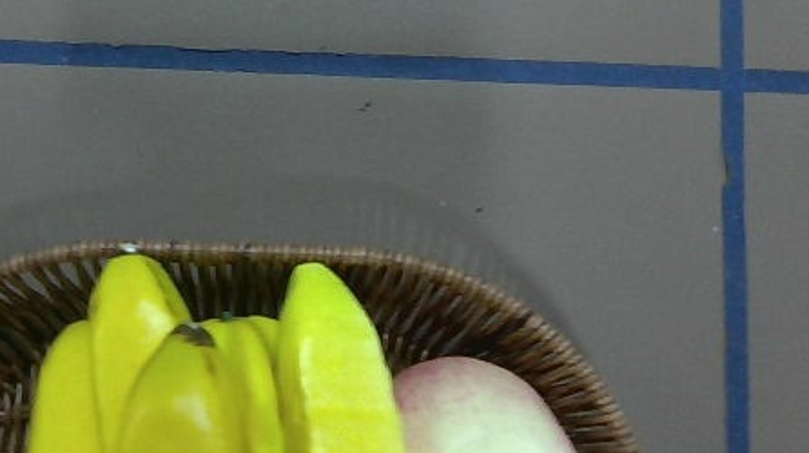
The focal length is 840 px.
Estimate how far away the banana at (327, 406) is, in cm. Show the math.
Physical size ≈ 3.5 cm
Edge pixels: (282, 411), (392, 399)
Size in the image = √((392 - 282)² + (411 - 399)²) = 111 px
Distance from the camera = focal length · physical size / size in the image = 840 · 3.5 / 111 = 26.5 cm
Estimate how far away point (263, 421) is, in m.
0.257
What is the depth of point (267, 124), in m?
0.357
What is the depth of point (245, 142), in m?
0.356
